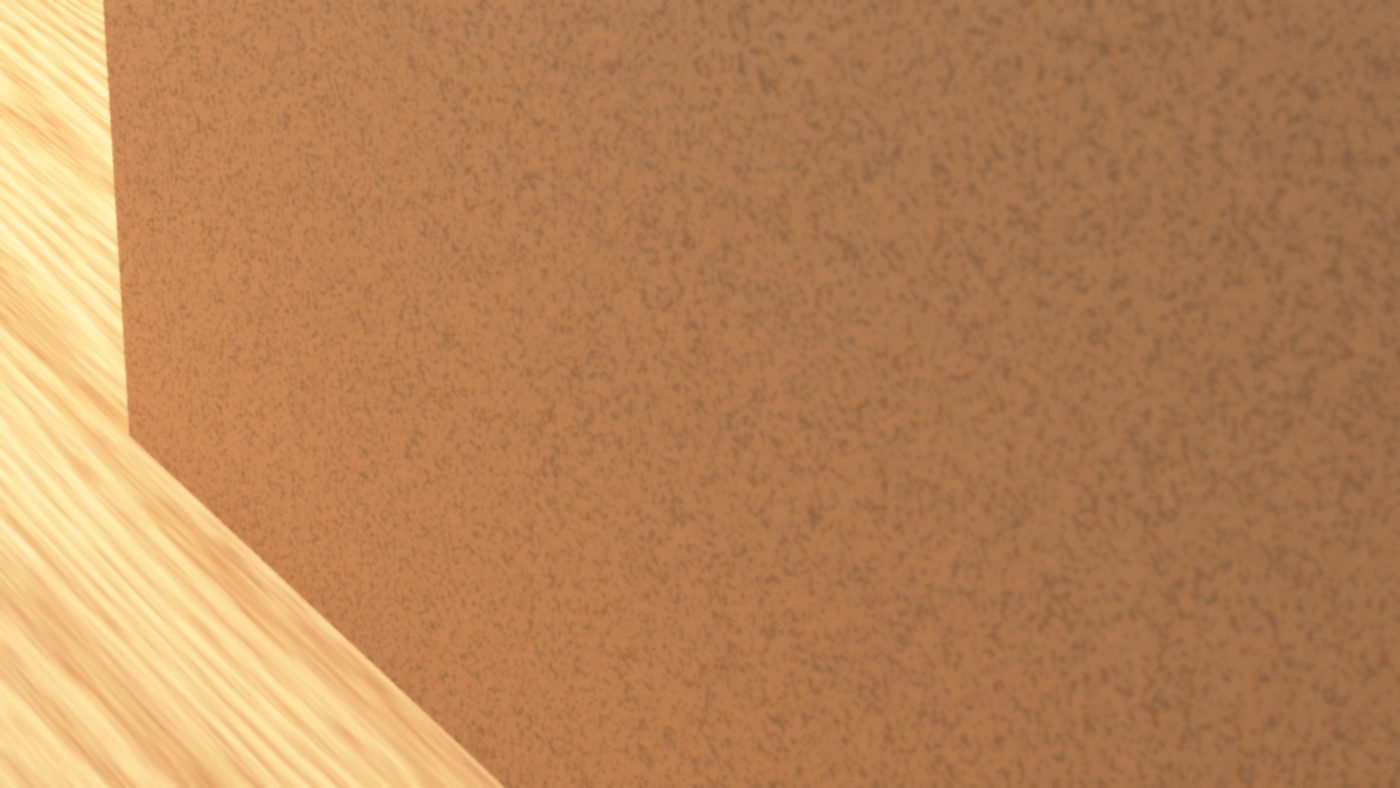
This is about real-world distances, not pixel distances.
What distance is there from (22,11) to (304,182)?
0.28m

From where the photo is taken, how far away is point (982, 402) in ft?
0.92

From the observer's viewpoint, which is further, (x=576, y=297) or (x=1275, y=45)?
(x=576, y=297)

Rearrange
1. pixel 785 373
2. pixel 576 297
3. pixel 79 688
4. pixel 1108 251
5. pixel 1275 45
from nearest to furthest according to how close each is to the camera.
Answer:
pixel 1275 45
pixel 1108 251
pixel 785 373
pixel 576 297
pixel 79 688

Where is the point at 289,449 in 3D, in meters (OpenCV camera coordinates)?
(-0.061, 0.008, 0.420)

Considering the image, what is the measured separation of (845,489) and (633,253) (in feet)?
0.14

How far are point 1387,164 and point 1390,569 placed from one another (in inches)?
1.39

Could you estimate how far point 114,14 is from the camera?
1.427 ft

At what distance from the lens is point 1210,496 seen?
0.840ft

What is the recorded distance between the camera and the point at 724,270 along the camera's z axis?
31.3 centimetres

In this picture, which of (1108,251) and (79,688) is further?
(79,688)

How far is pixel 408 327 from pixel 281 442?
0.05 meters

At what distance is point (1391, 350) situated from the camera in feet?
0.77

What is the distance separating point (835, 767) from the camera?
319mm

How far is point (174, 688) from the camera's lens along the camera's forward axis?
0.41 meters

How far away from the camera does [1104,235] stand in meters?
0.26

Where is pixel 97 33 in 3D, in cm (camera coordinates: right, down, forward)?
(-13.6, -8.1, 63.7)

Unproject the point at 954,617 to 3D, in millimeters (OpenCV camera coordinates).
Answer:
(26, 23, 293)

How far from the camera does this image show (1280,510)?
24.9 cm

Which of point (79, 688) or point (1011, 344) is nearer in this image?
point (1011, 344)

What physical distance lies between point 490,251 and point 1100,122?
0.12 meters

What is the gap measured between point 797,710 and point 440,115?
0.297ft

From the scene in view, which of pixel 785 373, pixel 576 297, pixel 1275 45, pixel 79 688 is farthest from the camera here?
pixel 79 688
